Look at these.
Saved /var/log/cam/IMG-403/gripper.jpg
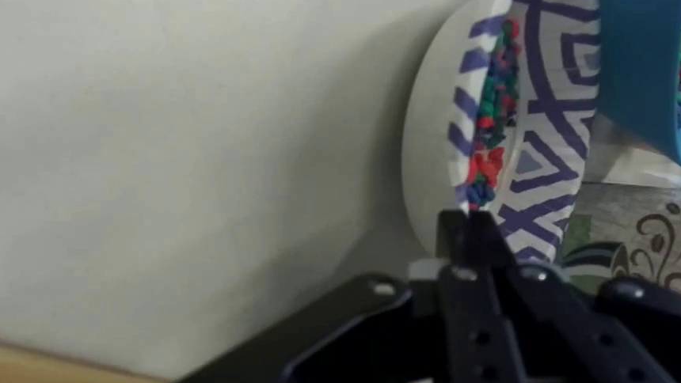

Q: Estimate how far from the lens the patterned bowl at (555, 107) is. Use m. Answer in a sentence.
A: From the lens, the patterned bowl at (555, 107) is about 0.265 m away.
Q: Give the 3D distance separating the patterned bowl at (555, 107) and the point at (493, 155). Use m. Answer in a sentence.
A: A string stretched from the patterned bowl at (555, 107) to the point at (493, 155) would measure 0.040 m.
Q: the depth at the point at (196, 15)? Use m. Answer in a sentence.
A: Seen from the camera, the point at (196, 15) lies at a depth of 0.146 m.
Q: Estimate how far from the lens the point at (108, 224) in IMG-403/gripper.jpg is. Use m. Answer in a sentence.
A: The range from the camera to the point at (108, 224) in IMG-403/gripper.jpg is 0.141 m.
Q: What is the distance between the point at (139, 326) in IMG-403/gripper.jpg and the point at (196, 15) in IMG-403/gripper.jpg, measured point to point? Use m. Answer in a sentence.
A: The point at (196, 15) in IMG-403/gripper.jpg lies at a distance from the point at (139, 326) in IMG-403/gripper.jpg of about 0.081 m.
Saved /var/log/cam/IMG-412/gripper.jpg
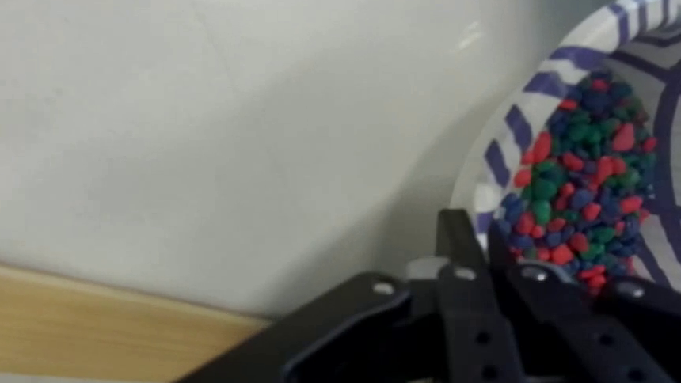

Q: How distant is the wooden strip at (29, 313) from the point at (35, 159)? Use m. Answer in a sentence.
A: A straight line from the point at (35, 159) to the wooden strip at (29, 313) would be 0.036 m long.
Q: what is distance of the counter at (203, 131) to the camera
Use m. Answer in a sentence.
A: The z-distance from the camera to the counter at (203, 131) is 0.165 m.
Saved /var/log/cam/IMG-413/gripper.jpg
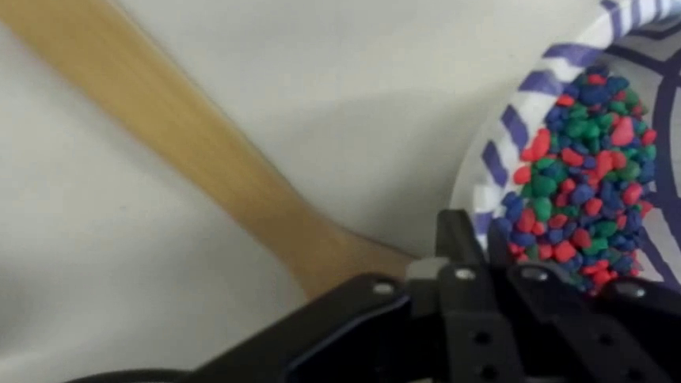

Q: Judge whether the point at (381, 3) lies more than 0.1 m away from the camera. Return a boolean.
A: True
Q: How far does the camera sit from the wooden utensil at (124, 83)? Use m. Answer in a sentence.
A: The camera's distance to the wooden utensil at (124, 83) comes out to 0.166 m.
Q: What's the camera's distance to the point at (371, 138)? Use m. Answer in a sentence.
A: The camera is separated from the point at (371, 138) by 0.216 m.
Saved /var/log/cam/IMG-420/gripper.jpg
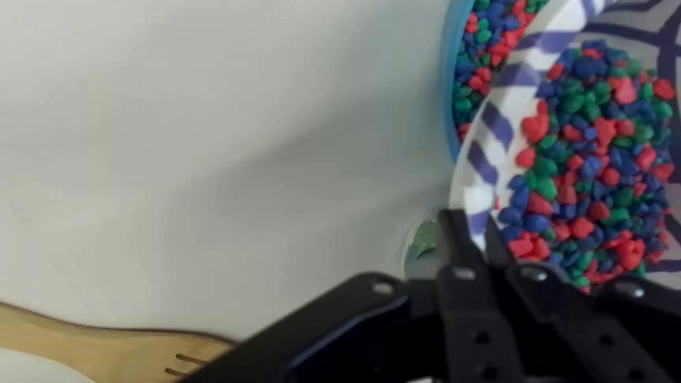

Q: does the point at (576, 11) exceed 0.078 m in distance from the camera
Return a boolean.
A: True
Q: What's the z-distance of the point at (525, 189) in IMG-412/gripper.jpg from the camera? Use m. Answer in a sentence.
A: The camera is separated from the point at (525, 189) in IMG-412/gripper.jpg by 0.210 m.
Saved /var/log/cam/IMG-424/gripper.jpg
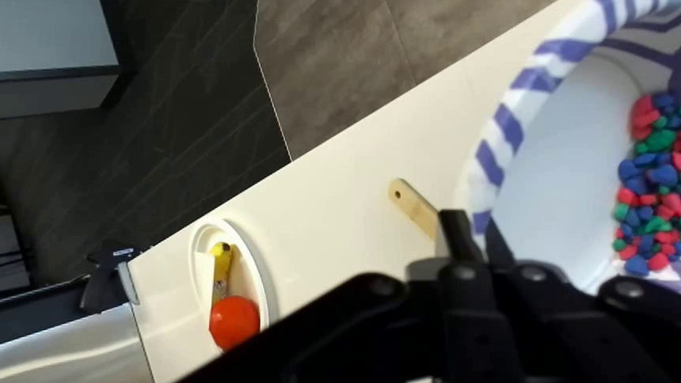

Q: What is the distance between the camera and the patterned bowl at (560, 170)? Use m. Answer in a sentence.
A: The z-distance from the camera to the patterned bowl at (560, 170) is 0.204 m.
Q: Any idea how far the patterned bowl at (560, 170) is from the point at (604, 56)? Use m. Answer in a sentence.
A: In the real scene, the patterned bowl at (560, 170) and the point at (604, 56) are separated by 0.041 m, point to point.
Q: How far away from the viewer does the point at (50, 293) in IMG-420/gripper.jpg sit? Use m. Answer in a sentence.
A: The camera's distance to the point at (50, 293) in IMG-420/gripper.jpg comes out to 0.293 m.
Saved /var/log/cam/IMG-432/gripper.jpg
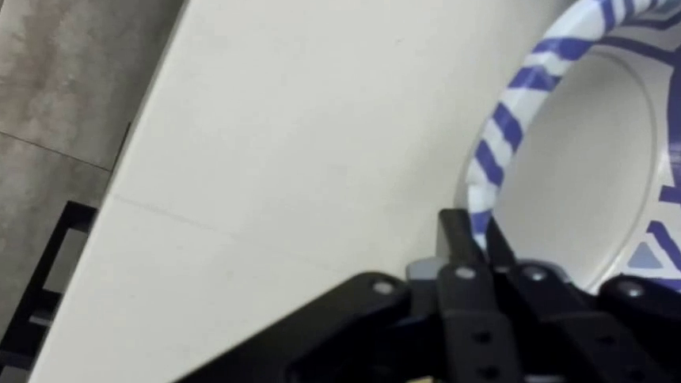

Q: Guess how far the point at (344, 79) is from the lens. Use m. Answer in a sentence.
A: The depth of the point at (344, 79) is 0.240 m.
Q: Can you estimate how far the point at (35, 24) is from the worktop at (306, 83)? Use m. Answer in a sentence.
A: A string stretched from the worktop at (306, 83) to the point at (35, 24) would measure 0.974 m.
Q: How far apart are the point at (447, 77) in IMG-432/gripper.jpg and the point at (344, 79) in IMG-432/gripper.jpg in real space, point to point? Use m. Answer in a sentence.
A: The Euclidean distance from the point at (447, 77) in IMG-432/gripper.jpg to the point at (344, 79) in IMG-432/gripper.jpg measures 0.045 m.
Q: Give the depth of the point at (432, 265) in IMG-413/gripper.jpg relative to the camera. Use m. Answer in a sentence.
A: The depth of the point at (432, 265) in IMG-413/gripper.jpg is 0.143 m.
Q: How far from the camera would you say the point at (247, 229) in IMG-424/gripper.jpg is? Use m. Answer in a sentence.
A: Along the camera's viewing axis, the point at (247, 229) in IMG-424/gripper.jpg is 0.832 m out.
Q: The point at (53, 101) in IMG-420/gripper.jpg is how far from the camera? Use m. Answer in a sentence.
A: The range from the camera to the point at (53, 101) in IMG-420/gripper.jpg is 0.250 m.
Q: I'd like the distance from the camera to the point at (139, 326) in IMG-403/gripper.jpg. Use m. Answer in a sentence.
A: The distance between the lens and the point at (139, 326) in IMG-403/gripper.jpg is 0.153 m.
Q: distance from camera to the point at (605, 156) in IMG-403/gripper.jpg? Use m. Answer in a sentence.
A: The depth at the point at (605, 156) in IMG-403/gripper.jpg is 0.388 m.
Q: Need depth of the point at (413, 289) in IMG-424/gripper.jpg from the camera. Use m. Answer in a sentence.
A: Looking through the camera, the point at (413, 289) in IMG-424/gripper.jpg is about 0.129 m away.
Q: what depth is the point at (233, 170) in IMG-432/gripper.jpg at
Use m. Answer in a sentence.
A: The camera is separated from the point at (233, 170) in IMG-432/gripper.jpg by 0.246 m.
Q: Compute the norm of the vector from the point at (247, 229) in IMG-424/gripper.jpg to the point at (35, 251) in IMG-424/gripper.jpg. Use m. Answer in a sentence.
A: A string stretched from the point at (247, 229) in IMG-424/gripper.jpg to the point at (35, 251) in IMG-424/gripper.jpg would measure 6.109 m.
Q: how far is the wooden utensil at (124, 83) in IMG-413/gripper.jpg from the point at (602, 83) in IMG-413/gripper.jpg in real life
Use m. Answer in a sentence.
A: Measured point to point, the point at (602, 83) in IMG-413/gripper.jpg and the wooden utensil at (124, 83) in IMG-413/gripper.jpg are 0.162 m apart.
